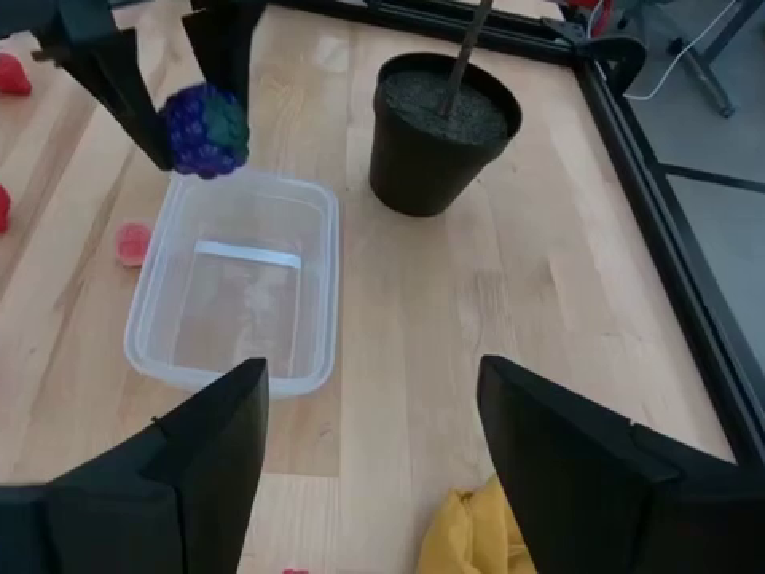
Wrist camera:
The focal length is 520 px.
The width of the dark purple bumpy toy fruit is 4.1cm.
